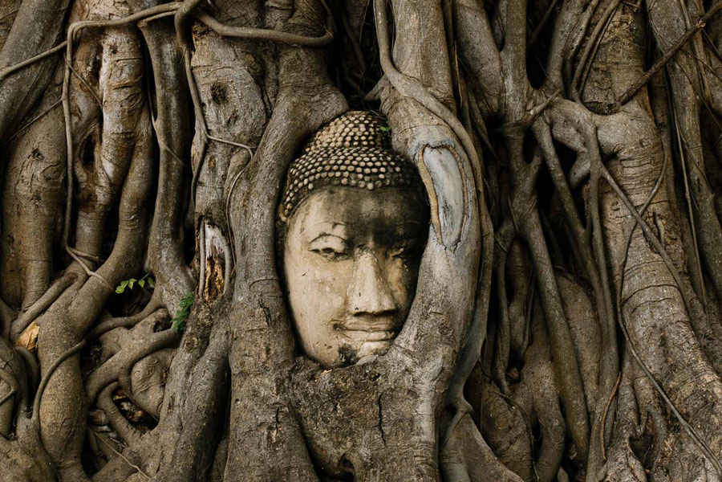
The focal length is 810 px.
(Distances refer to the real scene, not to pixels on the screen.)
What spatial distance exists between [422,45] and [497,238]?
0.97 meters

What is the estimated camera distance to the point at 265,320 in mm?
3381

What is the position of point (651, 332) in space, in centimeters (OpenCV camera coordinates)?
(125, 39, 346)

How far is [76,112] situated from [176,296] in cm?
118

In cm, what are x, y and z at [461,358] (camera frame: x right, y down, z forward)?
(42, 50, 340)

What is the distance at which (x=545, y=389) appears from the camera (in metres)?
3.69

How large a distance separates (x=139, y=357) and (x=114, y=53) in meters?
1.64

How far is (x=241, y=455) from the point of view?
3213 millimetres

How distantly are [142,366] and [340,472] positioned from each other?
1.30 metres

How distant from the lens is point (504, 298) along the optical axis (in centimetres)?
375

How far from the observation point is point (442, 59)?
3.71m

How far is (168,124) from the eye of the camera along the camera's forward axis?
4.31 metres

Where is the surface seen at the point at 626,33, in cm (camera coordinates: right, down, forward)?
(133, -103, 402)

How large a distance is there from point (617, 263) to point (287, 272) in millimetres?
1496

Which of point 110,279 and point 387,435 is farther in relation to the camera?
point 110,279

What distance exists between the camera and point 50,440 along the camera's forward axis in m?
3.74

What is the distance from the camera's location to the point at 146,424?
4.07 metres

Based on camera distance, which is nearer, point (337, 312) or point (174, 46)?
point (337, 312)

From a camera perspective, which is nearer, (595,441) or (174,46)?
(595,441)

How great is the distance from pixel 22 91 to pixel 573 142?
2.90 metres

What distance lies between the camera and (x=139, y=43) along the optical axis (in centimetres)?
439
